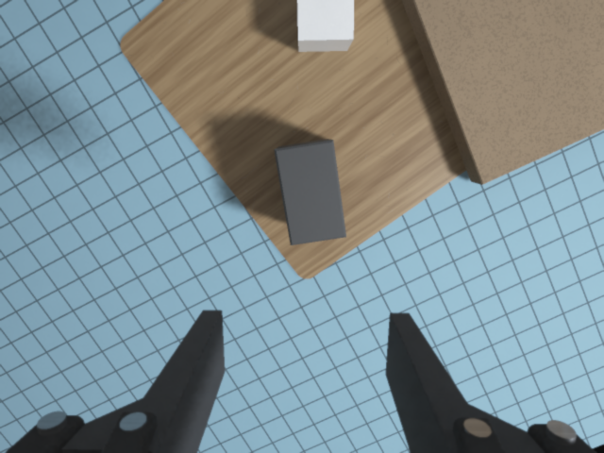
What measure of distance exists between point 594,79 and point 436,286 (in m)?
0.182

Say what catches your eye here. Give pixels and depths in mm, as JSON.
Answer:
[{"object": "block", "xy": [310, 191], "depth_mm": 243}]

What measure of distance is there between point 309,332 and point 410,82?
0.702 feet

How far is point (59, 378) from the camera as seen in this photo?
13.45 inches

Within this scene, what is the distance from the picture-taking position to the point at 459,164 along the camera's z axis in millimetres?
297

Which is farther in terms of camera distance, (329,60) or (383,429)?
(383,429)

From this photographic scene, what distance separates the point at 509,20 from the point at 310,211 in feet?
0.596

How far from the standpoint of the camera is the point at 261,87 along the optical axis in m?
0.284

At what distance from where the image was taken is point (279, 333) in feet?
1.088

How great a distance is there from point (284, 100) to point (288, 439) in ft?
0.971

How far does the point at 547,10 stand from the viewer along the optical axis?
0.832 ft

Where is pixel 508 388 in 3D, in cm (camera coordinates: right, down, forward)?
(18.2, 14.3, 34.4)

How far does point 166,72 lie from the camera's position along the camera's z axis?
0.282m

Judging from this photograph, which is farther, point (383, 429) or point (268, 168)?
point (383, 429)

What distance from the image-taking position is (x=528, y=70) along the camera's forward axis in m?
0.262

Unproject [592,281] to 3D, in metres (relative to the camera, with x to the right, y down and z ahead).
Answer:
(0.240, 0.046, 0.321)

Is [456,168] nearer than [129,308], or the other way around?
[456,168]

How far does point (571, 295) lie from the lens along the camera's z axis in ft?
1.063
